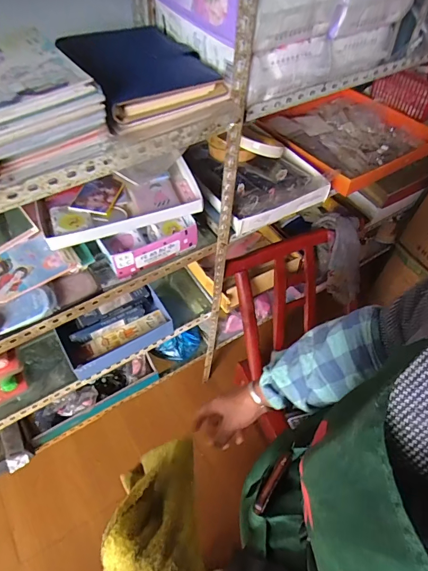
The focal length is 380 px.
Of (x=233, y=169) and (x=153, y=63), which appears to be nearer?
(x=153, y=63)

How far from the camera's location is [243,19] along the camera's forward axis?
446 mm

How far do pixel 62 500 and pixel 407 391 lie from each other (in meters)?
1.314

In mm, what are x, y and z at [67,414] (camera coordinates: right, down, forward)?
(-395, 347, 1011)

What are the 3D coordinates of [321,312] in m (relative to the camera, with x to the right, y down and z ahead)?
(0.370, 0.092, 1.295)

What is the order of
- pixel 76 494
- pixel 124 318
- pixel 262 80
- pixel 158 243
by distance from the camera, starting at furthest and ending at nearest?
1. pixel 76 494
2. pixel 124 318
3. pixel 158 243
4. pixel 262 80

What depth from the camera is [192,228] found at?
73.6cm

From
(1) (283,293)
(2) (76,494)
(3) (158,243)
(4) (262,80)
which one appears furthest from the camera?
(2) (76,494)

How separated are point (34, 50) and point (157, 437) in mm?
1182

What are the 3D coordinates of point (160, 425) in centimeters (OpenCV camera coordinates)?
(-19.0, 49.6, 133.0)

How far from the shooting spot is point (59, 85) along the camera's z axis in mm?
418

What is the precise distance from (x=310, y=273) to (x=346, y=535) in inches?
35.73

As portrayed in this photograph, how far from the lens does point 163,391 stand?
135.0 centimetres

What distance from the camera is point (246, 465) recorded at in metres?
1.259

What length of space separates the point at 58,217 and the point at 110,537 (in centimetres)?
52.2

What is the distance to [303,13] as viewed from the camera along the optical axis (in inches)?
19.60

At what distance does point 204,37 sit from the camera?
1.818ft

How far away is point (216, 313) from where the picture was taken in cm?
98.4

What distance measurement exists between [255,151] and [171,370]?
682mm

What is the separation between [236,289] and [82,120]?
1.906 feet

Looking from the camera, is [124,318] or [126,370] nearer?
[124,318]

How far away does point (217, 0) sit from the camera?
48.6 cm
